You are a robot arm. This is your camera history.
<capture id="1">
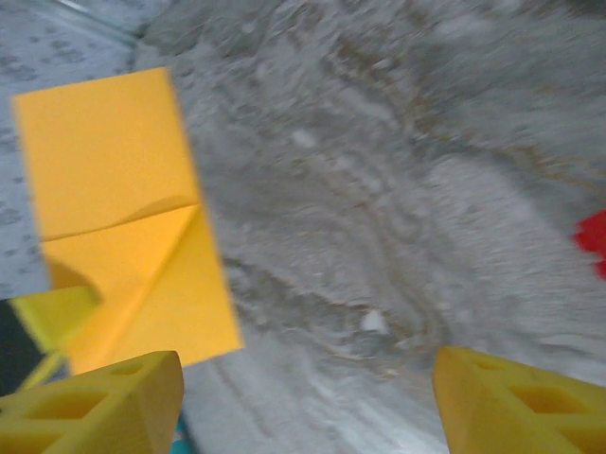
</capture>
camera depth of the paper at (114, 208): 23.0 cm
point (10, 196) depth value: 56.3 cm
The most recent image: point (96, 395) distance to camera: 7.0 cm
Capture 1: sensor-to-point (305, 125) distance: 35.0 cm
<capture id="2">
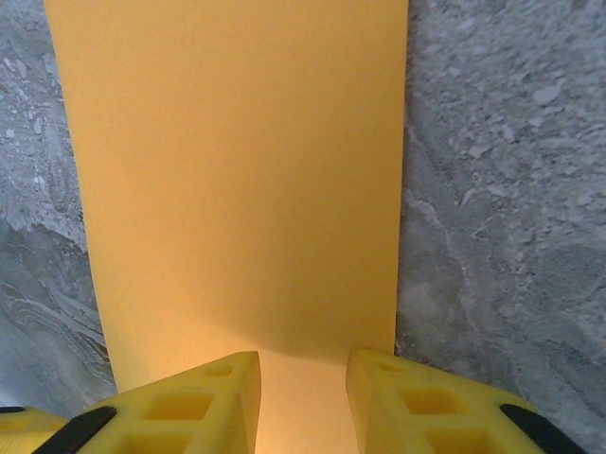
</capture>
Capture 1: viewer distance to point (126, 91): 24.3 cm
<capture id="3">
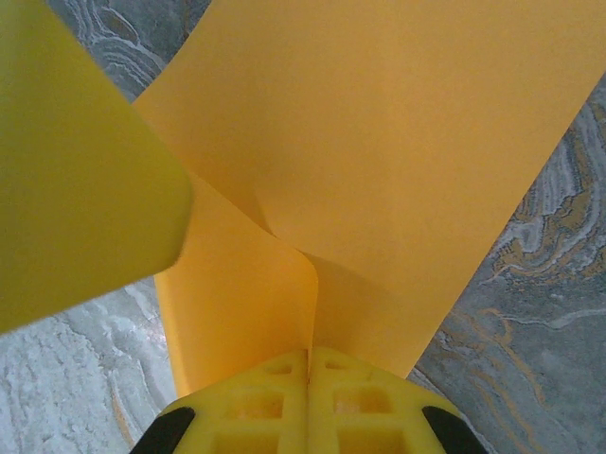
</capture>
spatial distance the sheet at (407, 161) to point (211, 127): 5.4 cm
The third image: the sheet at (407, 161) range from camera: 9.4 cm
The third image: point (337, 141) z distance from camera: 9.7 cm
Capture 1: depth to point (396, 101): 28.4 cm
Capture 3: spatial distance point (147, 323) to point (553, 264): 10.7 cm
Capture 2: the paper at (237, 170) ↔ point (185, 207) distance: 2.1 cm
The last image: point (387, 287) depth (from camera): 9.4 cm
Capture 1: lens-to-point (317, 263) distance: 32.6 cm
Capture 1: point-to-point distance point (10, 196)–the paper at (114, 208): 47.3 cm
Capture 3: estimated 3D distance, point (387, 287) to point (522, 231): 3.5 cm
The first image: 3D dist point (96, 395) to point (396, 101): 27.3 cm
